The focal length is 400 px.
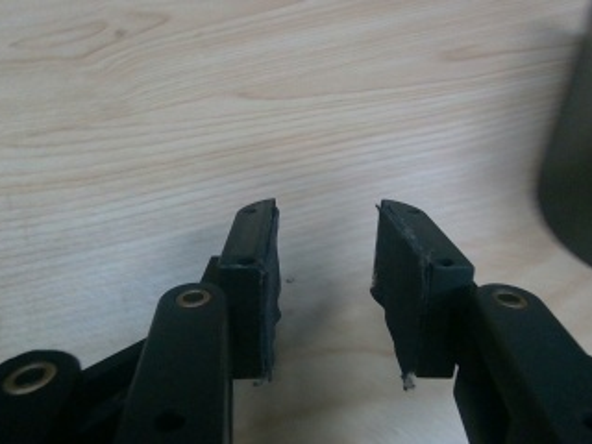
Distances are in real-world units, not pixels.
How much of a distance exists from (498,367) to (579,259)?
0.10 m

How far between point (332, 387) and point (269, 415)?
0.063 feet

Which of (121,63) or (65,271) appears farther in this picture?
(121,63)

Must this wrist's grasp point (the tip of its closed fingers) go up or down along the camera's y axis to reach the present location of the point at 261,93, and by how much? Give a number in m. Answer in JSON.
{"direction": "up", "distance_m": 0.054}

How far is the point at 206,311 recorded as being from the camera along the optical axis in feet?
0.22

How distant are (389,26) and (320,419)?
0.17 meters

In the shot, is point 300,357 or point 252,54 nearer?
point 300,357

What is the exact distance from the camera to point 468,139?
0.16m

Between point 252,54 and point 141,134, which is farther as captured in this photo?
point 252,54

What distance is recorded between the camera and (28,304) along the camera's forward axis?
0.382ft

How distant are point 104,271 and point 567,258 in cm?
15.5

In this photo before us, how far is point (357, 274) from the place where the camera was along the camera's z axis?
0.13 meters

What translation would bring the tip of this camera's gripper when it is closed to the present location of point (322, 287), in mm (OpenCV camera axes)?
(0, 19, 16)

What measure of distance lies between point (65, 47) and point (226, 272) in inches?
5.67

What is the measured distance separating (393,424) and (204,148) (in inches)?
4.29

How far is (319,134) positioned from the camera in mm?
155

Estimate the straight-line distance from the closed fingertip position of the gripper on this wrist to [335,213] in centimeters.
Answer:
2.9

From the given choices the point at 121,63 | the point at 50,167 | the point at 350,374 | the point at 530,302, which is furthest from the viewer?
the point at 121,63

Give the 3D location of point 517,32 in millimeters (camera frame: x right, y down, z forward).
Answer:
(107, -92, 196)

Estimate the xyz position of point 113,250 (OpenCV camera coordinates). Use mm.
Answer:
(-58, 9, 126)

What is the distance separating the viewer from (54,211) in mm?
130

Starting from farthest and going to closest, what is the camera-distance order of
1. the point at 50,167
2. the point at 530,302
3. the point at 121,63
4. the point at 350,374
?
1. the point at 121,63
2. the point at 50,167
3. the point at 350,374
4. the point at 530,302

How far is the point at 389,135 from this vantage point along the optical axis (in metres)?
0.16

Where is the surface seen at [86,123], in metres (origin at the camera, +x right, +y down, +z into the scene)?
(-0.078, -0.037, 0.147)

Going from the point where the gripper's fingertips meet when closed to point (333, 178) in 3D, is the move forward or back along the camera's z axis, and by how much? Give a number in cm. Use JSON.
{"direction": "forward", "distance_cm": 3.5}

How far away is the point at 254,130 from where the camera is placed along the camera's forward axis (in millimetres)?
153

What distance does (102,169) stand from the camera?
0.455 feet
